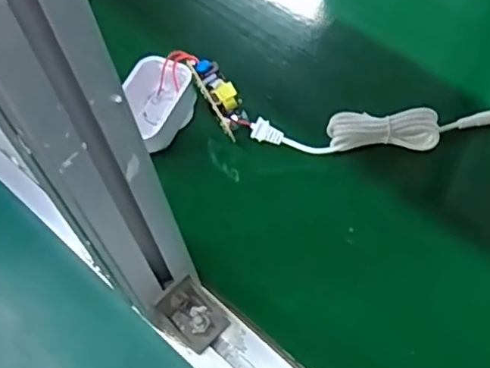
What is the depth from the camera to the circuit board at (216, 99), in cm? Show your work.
Edge pixels: (189, 66), (234, 140)
Actual span parallel to the image plane: about 6.3 cm
Span in the image = sqrt((234 - 189)^2 + (140 - 66)^2) = 87 px
Focal length: about 580 px
Depth = focal length * actual span / span in the image = 580 * 6.3 / 87 = 42.0 cm
